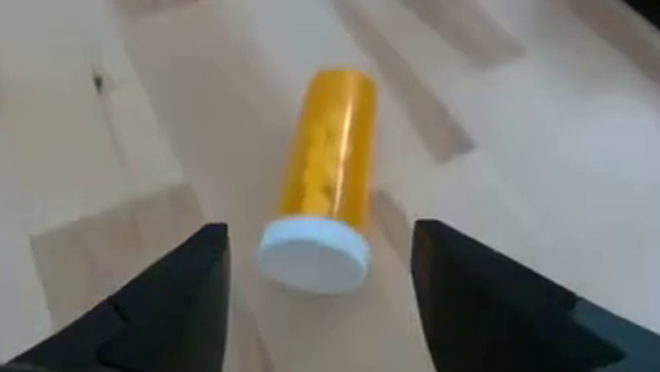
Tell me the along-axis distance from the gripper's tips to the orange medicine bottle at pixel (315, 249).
1.1in
